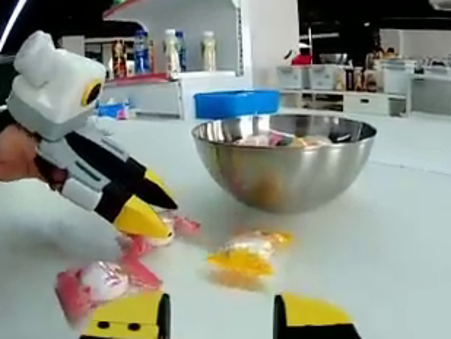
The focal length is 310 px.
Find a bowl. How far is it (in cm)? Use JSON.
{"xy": [273, 178], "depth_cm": 25.7}
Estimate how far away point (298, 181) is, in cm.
25.5
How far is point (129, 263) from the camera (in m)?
0.23
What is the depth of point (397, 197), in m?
0.33
